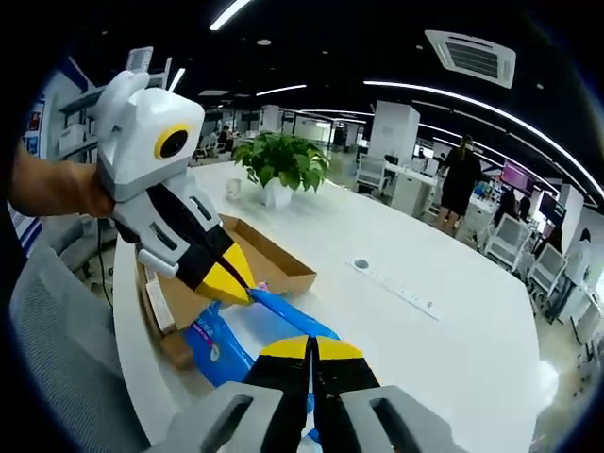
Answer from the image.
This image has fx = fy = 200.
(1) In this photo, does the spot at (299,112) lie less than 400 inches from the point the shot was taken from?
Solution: Yes.
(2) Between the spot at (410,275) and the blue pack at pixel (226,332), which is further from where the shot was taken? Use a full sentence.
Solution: Of the blue pack at pixel (226,332) and the spot at (410,275), the one sitting further away is the spot at (410,275).
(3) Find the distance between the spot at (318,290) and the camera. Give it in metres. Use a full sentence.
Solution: In camera coordinates, the spot at (318,290) has a depth of 0.426 metres.
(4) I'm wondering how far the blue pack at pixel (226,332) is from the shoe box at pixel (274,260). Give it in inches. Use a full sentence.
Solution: The distance separating the shoe box at pixel (274,260) and the blue pack at pixel (226,332) is roughly 12.7 inches.
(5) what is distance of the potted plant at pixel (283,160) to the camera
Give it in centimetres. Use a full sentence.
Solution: The distance from the camera to the potted plant at pixel (283,160) is 65.9 centimetres.
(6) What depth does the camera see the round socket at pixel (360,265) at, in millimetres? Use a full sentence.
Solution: The camera sees the round socket at pixel (360,265) at a depth of 522 millimetres.
